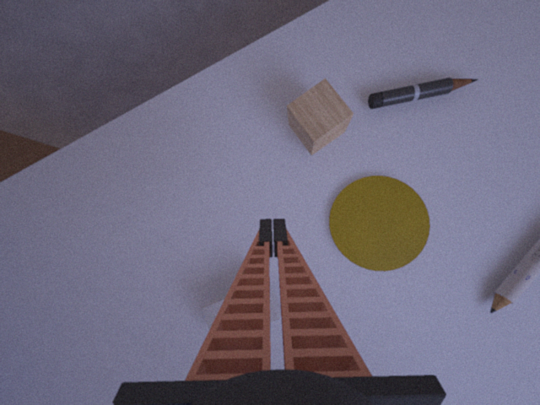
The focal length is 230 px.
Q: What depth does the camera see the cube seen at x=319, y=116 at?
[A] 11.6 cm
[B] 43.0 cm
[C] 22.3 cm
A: [C] 22.3 cm
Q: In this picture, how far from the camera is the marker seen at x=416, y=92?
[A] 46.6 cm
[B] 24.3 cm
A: [B] 24.3 cm
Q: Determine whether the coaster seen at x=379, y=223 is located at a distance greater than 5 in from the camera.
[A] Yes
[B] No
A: [A] Yes
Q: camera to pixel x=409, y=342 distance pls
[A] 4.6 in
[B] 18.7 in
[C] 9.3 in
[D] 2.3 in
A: [C] 9.3 in
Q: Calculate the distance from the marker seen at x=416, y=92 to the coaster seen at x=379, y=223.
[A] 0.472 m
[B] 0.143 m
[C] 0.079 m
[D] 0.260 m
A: [B] 0.143 m
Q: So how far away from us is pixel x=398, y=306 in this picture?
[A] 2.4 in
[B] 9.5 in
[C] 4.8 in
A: [B] 9.5 in
